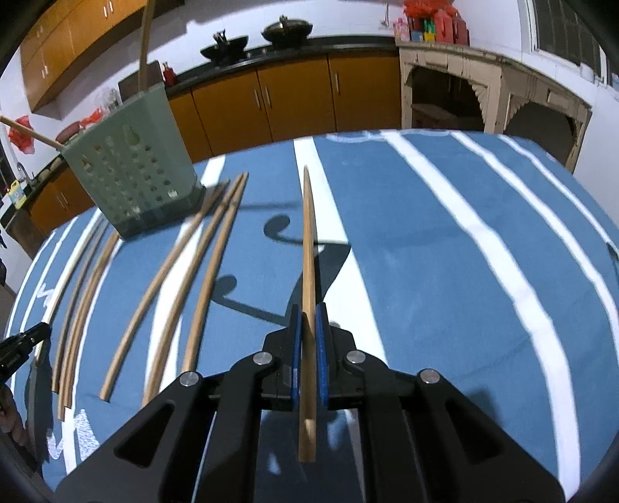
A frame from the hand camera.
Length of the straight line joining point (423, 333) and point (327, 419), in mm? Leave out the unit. 74
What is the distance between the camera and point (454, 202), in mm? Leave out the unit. 200
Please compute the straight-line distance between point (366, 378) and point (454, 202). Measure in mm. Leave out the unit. 205
